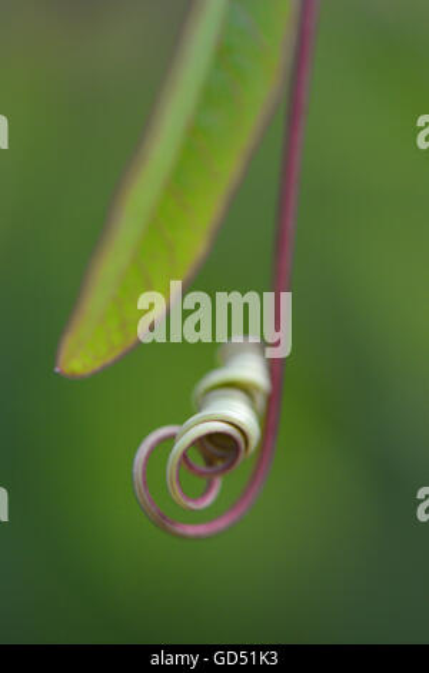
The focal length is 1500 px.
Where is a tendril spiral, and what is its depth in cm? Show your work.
Pixel: (210, 430)
Edge pixels: (152, 519), (262, 351)
Size in pixels = √((262 − 152)² + (519 − 351)²) = 201 px
True size ≈ 2.0 cm
Distance = focal length × true size / size in pixels = 1500 × 2.0 / 201 = 14.9 cm
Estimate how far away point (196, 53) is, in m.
0.14
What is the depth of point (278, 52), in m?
0.14
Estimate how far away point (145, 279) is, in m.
0.14
